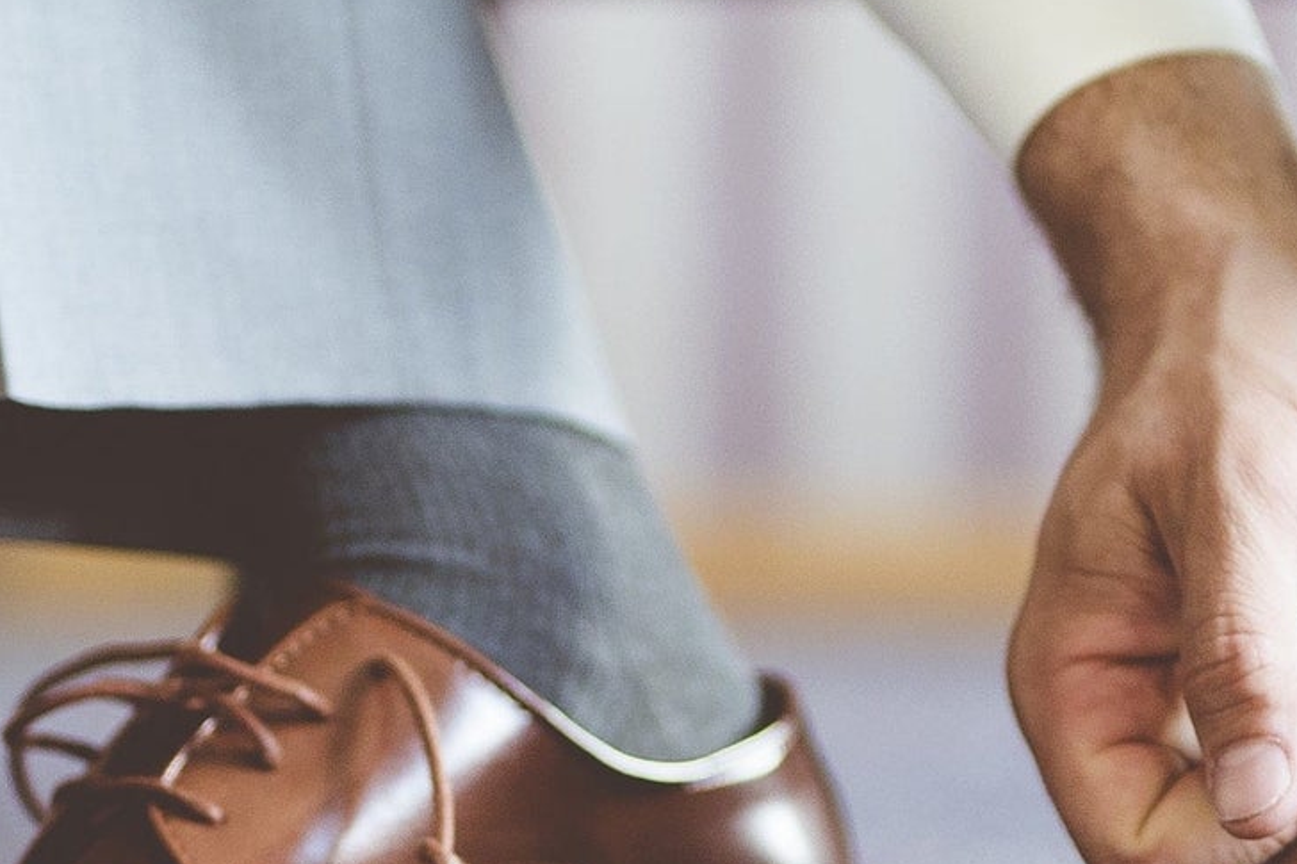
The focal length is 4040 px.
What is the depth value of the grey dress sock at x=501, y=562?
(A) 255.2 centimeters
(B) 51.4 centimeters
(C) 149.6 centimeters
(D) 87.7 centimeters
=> D
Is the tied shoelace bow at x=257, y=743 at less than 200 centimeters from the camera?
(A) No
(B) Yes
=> B
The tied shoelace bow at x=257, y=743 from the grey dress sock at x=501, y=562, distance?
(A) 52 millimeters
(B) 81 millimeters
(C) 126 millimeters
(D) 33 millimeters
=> B
